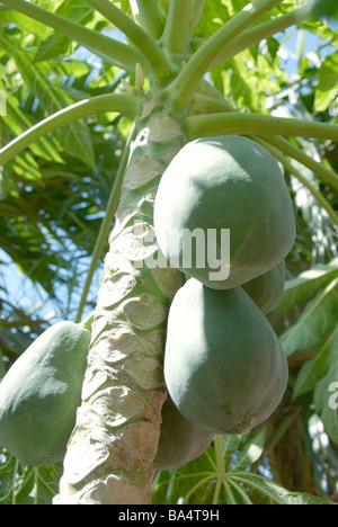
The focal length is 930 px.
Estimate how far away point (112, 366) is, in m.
1.091
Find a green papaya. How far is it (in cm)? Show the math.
Pixel: (222, 359)
Edges: (195, 279), (246, 431)
Apparent size = √((246 − 195)² + (431 − 279)²) = 160 px
True size ≈ 18.0 cm
Distance from the camera = focal length × true size ÷ apparent size = 930 × 18.0 ÷ 160 = 104.6 cm
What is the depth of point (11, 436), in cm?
114.3
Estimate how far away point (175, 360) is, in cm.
104.7
